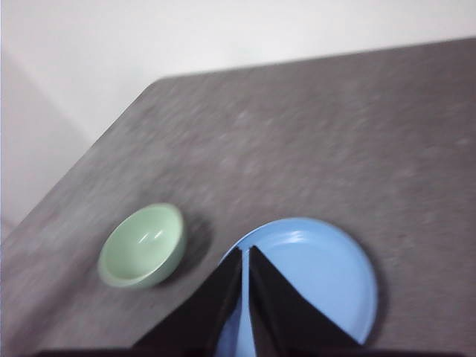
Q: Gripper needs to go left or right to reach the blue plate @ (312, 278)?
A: right
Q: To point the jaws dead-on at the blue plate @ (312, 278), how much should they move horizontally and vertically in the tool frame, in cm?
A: right: 8.3 cm; down: 19.1 cm
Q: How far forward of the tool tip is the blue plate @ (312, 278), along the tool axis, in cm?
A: roughly 23.3 cm
